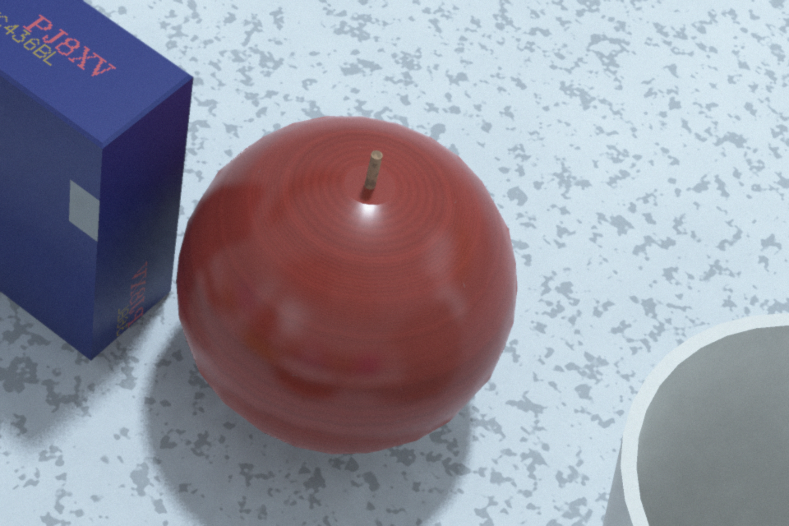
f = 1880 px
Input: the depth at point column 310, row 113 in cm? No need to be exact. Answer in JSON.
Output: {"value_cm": 52}
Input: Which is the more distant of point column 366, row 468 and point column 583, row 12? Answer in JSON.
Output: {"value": "point column 583, row 12"}
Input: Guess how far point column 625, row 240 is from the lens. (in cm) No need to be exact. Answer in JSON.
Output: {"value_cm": 51}
